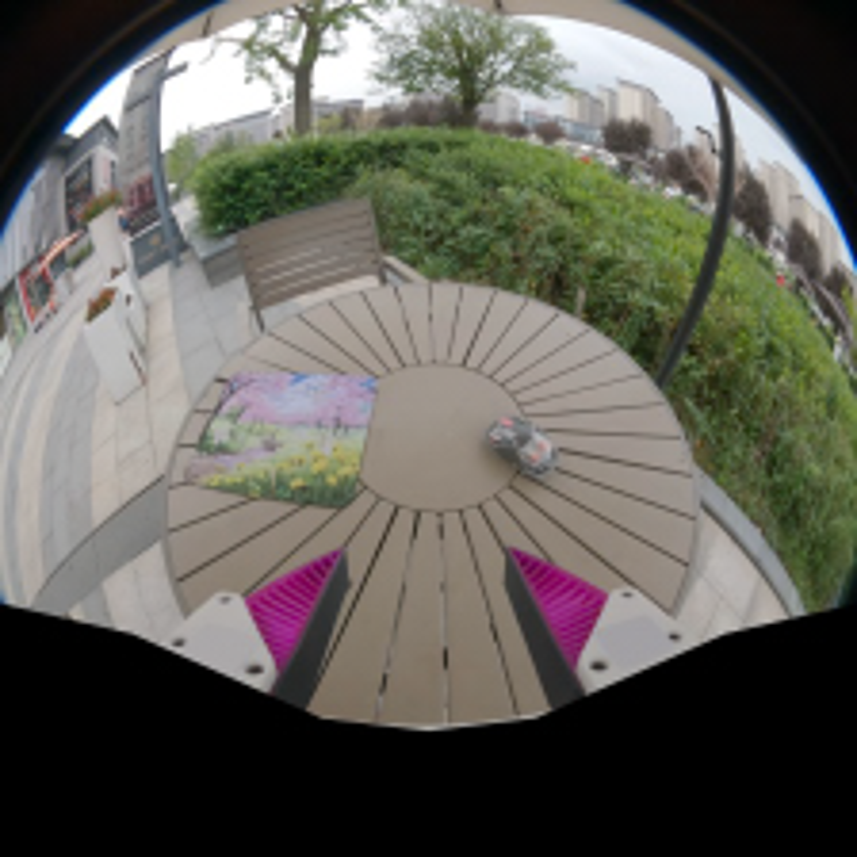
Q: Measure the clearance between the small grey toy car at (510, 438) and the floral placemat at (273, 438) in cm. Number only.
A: 16
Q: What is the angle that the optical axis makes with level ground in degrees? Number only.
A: 51
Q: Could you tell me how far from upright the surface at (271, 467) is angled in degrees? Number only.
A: 89
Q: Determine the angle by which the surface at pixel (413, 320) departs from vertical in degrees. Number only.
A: 90
